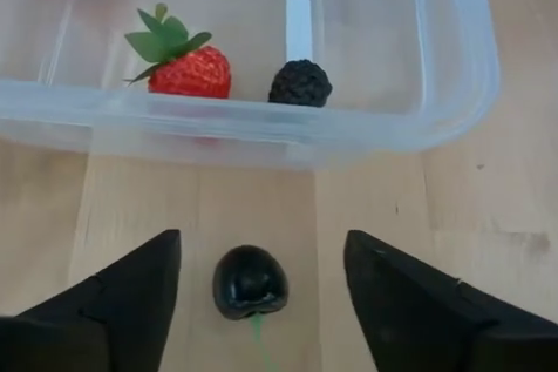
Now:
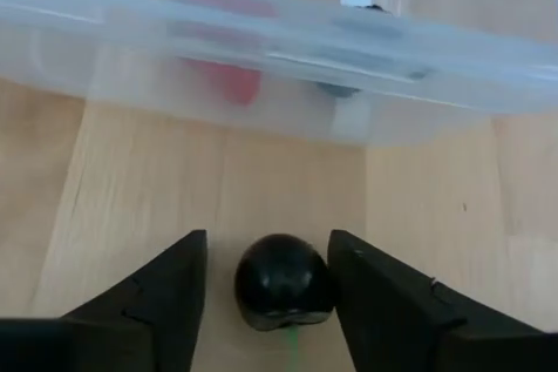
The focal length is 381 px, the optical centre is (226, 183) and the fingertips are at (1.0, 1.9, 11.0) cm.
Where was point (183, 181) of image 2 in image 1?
[169, 207]
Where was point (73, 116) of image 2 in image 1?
[79, 166]
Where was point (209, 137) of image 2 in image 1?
[186, 174]
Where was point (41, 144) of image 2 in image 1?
[56, 190]
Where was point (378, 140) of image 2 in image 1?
[321, 164]
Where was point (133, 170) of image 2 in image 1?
[129, 203]
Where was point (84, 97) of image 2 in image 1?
[87, 153]
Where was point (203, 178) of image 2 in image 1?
[184, 204]
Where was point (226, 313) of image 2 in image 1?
[207, 308]
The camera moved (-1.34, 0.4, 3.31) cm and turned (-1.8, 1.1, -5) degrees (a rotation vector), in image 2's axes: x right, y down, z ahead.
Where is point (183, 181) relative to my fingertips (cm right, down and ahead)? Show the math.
In image 1: (169, 207)
Lens distortion: small
Without the rotation = (169, 207) rotated by (1.8, -1.1, 5) degrees = (160, 190)
Parallax in x = 160 - 183 = -23 px
Pixels from centre = 160 - 226 = -66 px
Depth = (focal length * move right - pixels from centre * move ahead) / parallax = (381 * (-1.34) - (-66) * 3.31) / (-23) = (-510.54 - (-218.46)) / (-23) = -292.08 / (-23) = 12.7 cm
Right of the camera = (x - centre x) * depth / focal length = (183 - 226) * 12.7 / 381 = -1.4 cm
Down from the camera = (y - centre y) * depth / focal length = (181 - 183) * 12.7 / 381 = -0.1 cm
Offset = (right, down, depth) - fingertips = (-1.4, -0.1, 12.7) - (1.0, 1.9, 11.0) = (-2.4, -2.0, 1.7) cm
Between the fingers? no
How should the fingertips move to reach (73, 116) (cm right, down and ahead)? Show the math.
In image 1: (79, 166)
Lens distortion: small
Without the rotation = (79, 166) rotated by (1.8, -1.1, 5) degrees = (73, 141)
Parallax in y = 141 - 116 = 25 px
Pixels from centre = 141 - 183 = -42 px
Depth = (focal length * move down - pixels from centre * move ahead) / parallax = (381 * 0.4 - (-42) * 3.31) / 25 = (152.4 - (-139.02)) / 25 = 291.42 / 25 = 11.7 cm
Right of the camera = (x - centre x) * depth / focal length = (73 - 226) * 11.7 / 381 = -4.7 cm
Down from the camera = (y - centre y) * depth / focal length = (116 - 183) * 11.7 / 381 = -2.1 cm
Offset = (right, down, depth) - fingertips = (-4.7, -2.1, 11.7) - (1.0, 1.9, 11.0) = (-5.7, -4.0, 0.7) cm
Between the fingers? no
